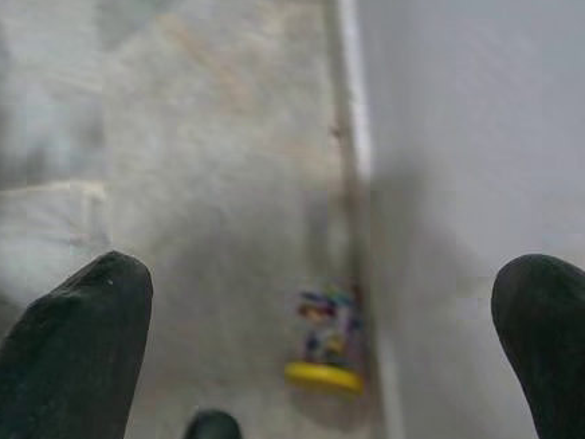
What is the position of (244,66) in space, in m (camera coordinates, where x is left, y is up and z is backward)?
(0.062, 0.197, -0.719)

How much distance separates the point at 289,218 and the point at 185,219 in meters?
0.13

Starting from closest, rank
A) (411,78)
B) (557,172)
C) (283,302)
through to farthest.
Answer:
(557,172) < (411,78) < (283,302)

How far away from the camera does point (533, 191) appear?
0.971 ft

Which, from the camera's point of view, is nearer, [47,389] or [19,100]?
[47,389]

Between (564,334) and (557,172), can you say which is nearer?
(564,334)

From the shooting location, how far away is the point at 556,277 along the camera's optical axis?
3.51 inches

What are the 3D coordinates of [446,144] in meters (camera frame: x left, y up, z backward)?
(-0.112, 0.054, -0.405)

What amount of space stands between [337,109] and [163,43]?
242 mm

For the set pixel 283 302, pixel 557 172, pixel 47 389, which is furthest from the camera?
pixel 283 302

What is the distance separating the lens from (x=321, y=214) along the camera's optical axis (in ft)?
2.25

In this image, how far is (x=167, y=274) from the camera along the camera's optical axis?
0.66 m

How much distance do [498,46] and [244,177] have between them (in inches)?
16.20

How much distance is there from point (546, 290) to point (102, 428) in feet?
0.23

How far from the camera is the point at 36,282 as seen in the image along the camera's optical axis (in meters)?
0.65

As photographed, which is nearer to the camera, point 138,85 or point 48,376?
point 48,376

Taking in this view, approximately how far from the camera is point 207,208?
0.68 meters

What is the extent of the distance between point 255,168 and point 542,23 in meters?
0.45

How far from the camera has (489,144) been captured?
0.34m

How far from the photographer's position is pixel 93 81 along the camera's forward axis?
27.66 inches

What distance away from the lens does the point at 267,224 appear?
0.68 m

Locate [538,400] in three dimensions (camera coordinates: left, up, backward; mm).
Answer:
(-40, -29, -87)
